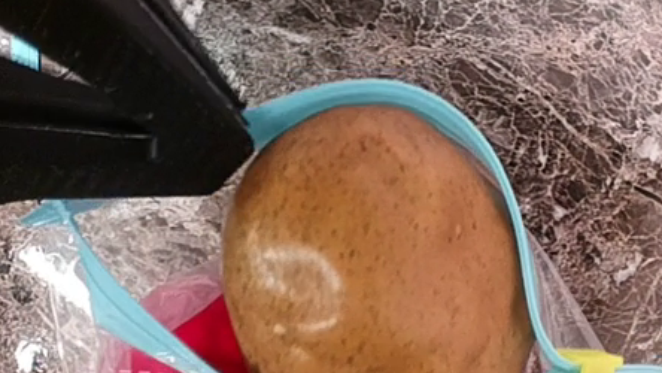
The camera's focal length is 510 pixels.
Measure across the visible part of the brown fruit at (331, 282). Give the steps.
Physical size ≈ 5.2 cm
Endpoints: (226, 303), (515, 246)
Apparent size = sqrt((515 - 226)^2 + (303 - 246)^2) = 295 px
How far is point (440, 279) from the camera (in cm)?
7.8
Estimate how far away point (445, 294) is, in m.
0.078
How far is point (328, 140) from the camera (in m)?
0.079
